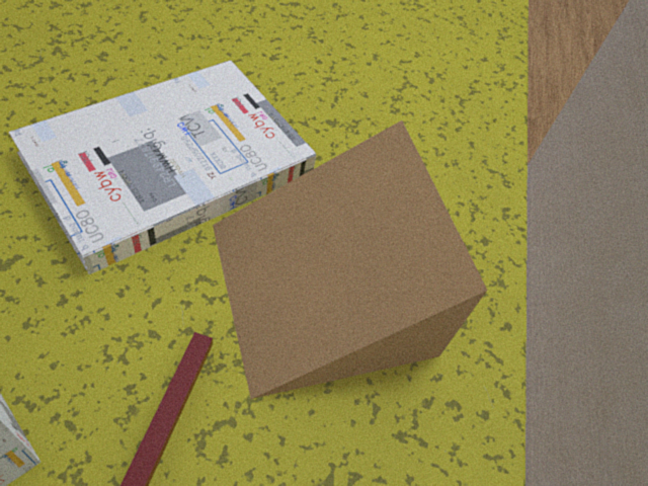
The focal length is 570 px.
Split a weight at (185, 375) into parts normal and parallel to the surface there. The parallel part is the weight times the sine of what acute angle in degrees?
0
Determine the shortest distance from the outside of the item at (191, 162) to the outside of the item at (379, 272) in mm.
5
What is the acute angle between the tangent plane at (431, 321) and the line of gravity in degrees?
0
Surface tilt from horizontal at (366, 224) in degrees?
34
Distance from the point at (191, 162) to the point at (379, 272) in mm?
169
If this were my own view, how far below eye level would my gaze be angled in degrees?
54
